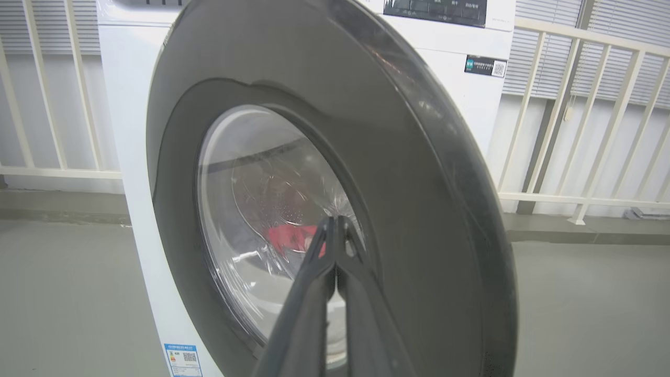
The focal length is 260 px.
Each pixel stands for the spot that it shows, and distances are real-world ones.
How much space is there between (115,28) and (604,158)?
2.11 meters

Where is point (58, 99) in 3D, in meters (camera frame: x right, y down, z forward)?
(-1.118, -0.350, 0.971)

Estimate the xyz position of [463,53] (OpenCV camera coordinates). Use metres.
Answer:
(0.198, -0.201, 0.385)

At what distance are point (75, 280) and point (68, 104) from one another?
70.2 cm

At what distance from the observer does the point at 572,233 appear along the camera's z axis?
1.40m

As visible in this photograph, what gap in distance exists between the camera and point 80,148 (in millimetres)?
1058

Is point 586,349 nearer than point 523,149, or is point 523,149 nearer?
point 586,349

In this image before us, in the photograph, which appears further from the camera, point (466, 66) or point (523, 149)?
point (523, 149)

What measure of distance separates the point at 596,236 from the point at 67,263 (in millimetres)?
2561

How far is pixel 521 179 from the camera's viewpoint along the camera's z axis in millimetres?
1518

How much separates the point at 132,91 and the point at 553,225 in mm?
1977

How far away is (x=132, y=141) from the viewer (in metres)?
0.39

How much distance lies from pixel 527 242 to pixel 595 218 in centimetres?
57.6

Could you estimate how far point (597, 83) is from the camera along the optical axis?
4.106 ft

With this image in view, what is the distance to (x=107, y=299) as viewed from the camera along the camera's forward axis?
0.81 m

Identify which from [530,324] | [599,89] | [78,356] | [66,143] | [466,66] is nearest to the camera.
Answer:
[466,66]

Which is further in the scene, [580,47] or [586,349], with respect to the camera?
[580,47]

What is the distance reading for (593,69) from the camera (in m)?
1.24

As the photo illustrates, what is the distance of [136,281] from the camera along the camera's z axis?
2.957 ft

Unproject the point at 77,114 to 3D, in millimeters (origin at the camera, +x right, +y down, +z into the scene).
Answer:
(-1070, -293, 1010)

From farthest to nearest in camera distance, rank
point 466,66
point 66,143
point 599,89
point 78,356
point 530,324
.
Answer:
point 599,89 → point 66,143 → point 530,324 → point 78,356 → point 466,66

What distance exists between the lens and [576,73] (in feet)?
4.12

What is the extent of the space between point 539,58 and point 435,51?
1.31 meters
